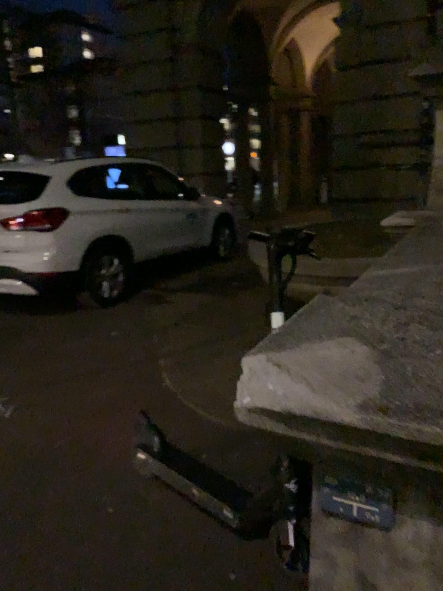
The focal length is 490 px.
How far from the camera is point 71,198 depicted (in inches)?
192

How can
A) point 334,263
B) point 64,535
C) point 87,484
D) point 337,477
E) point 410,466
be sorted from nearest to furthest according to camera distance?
1. point 410,466
2. point 337,477
3. point 64,535
4. point 87,484
5. point 334,263

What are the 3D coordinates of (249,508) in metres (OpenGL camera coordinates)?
(0.10, -0.79, -1.80)

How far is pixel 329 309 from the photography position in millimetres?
1021

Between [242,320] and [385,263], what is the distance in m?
2.96

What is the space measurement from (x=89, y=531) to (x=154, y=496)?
0.97ft

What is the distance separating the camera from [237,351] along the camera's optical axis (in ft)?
12.1

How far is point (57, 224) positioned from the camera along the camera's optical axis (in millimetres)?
4602

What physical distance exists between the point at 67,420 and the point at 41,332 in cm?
168

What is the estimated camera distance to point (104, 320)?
4586 millimetres

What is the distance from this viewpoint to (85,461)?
2377mm

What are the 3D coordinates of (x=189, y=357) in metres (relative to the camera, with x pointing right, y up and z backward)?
(-0.23, -0.51, -3.63)

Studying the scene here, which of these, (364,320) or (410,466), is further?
(364,320)

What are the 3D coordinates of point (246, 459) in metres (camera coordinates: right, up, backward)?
(0.13, -0.81, -2.35)

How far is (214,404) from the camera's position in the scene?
2.92 meters

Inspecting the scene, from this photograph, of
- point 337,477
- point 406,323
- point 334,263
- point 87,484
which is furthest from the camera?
point 334,263

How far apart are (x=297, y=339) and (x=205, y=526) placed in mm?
1397

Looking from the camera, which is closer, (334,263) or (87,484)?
(87,484)

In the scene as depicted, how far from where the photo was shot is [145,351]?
3.81 meters

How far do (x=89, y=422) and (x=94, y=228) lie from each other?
2669 mm

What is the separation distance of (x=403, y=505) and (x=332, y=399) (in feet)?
0.59

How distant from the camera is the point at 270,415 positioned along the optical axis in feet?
2.23
